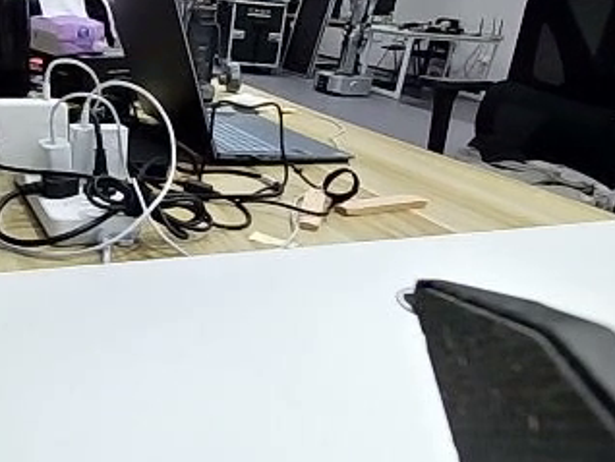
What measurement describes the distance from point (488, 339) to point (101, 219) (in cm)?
49.8

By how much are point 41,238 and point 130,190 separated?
0.100m

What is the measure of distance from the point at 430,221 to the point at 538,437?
0.730m

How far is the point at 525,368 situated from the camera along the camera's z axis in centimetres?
7.3

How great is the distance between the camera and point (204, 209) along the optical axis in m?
0.676

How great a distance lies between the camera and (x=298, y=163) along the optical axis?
3.140 feet

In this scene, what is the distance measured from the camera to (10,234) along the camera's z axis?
20.69 inches

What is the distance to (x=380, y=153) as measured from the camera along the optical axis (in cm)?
113.5

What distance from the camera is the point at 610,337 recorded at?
7.2 cm

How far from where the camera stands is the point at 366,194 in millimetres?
858

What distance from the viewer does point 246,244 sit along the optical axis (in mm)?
620

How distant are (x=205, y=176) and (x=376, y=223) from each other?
0.240m

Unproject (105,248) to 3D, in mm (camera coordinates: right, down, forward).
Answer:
(-184, 15, 512)

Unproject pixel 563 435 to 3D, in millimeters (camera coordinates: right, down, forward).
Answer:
(26, 22, 66)

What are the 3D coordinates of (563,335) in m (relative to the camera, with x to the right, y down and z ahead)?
(0.028, 0.012, 0.071)

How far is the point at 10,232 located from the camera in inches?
20.87
